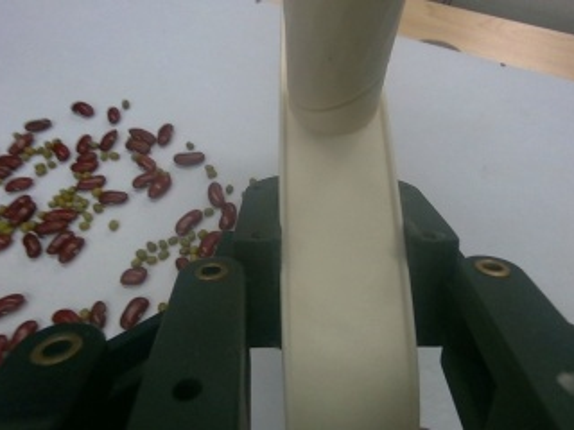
how far between the spot at pixel (9, 79) and the spot at pixel (571, 68)
A. 41.7 cm B. 85.4 cm
Answer:
A
What is the distance between the spot at pixel (139, 119) and the spot at pixel (530, 249), measured point to point?
A. 23.9 cm B. 44.1 cm
Answer:
A
In three-dimensional space, how far apart are the spot at pixel (359, 262) and the spot at pixel (413, 79)?
A. 72.2 cm B. 127.9 cm C. 40.7 cm D. 23.0 cm
Answer:
D
does the spot at pixel (359, 262) exceed 20 cm in distance from the camera
A. No B. Yes
Answer:
A
What's the z-distance of the spot at pixel (413, 79) from the camera?
A. 17.3 cm B. 27.1 cm C. 42.6 cm
Answer:
B
